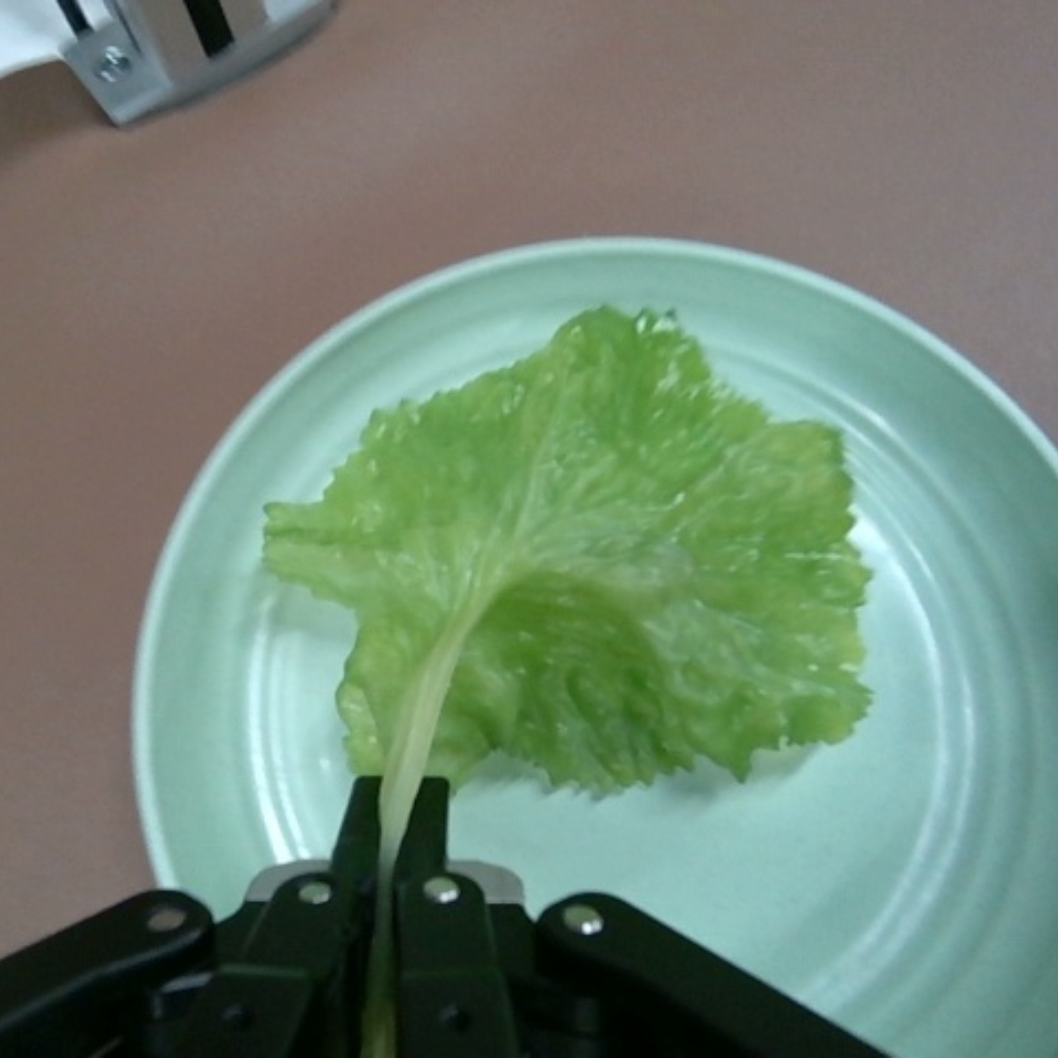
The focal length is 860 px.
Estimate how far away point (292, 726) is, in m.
0.19
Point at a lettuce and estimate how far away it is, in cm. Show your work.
Pixel: (622, 552)
Endpoints: (341, 685), (847, 468)
Apparent span = √((847 - 341)² + (685 - 468)²) = 551 px
Physical span ≈ 11.6 cm
Distance = focal length · physical span / apparent span = 860 · 11.6 / 551 = 18.1 cm
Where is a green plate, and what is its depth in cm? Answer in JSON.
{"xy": [1019, 882], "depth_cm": 16.0}
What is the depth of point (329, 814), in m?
0.18
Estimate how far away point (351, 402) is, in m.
0.20
